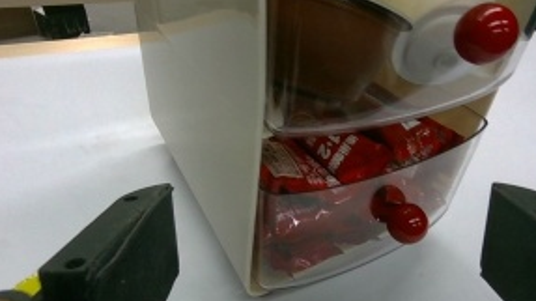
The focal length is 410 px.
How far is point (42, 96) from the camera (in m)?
0.32
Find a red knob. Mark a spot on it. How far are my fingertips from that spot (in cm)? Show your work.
Where the fingertips would meet: pixel (333, 202), depth ≈ 11.4 cm
Red knob: pixel (486, 27), depth ≈ 11.3 cm
Forward = object depth − fingertip depth = 11.3 − 11.4 = -0.1 cm
Right of the fingertips ≈ 4.3 cm
Down from the fingertips ≈ -4.9 cm
Straight-line distance = √(forward² + right² + down²) = √((-0.1)² + 4.3² + (-4.9)²) = 6.5 cm
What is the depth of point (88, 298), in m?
0.06
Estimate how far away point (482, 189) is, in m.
0.28
